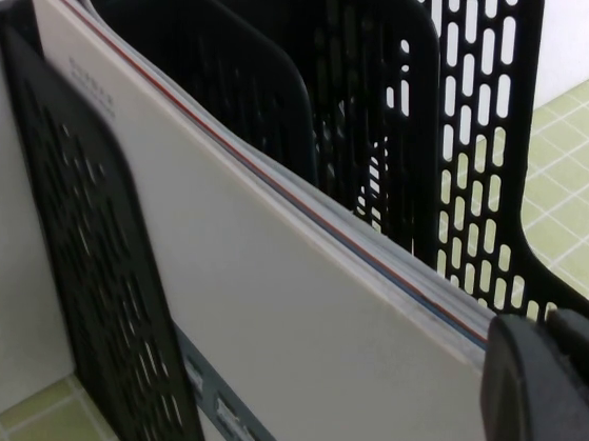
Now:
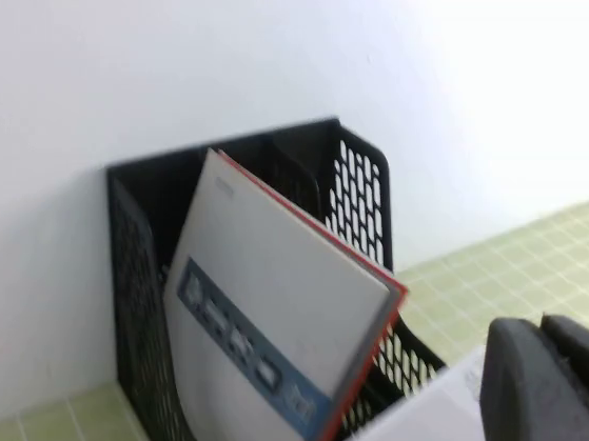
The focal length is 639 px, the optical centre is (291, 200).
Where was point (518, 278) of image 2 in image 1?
[586, 158]
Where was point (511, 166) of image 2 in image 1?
[582, 8]
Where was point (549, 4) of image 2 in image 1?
out of view
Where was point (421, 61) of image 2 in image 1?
out of view
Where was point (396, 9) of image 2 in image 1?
out of view
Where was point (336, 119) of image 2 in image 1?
out of view
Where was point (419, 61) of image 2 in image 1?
out of view
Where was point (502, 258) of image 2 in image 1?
[559, 134]
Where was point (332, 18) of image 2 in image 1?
out of view
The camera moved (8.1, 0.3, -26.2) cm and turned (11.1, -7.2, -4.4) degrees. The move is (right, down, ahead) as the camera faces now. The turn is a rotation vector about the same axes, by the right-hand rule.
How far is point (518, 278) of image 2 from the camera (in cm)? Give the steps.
Same point in image 1: (586, 158)
Lens distortion: small
Without the rotation = (586, 158) rotated by (-11.1, 7.2, 4.4) degrees = (691, 312)
Parallax in x = 691 - 518 = 173 px
Pixels from centre = 691 - 291 = 400 px
Depth = (focal length × move right - pixels from centre × move ahead) / parallax = (639 × 8.1 - 400 × (-26.2)) / 173 = (5175.9 - (-10480)) / 173 = 15655.9 / 173 = 90.5 cm
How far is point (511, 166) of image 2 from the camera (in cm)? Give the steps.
Same point in image 1: (582, 8)
Lens distortion: small
Without the rotation = (582, 8) rotated by (-11.1, 7.2, 4.4) degrees = (682, 155)
Parallax in x = 682 - 511 = 171 px
Pixels from centre = 682 - 291 = 391 px
Depth = (focal length × move right - pixels from centre × move ahead) / parallax = (639 × 8.1 - 391 × (-26.2)) / 171 = (5175.9 - (-10244.2)) / 171 = 15420.1 / 171 = 90.2 cm
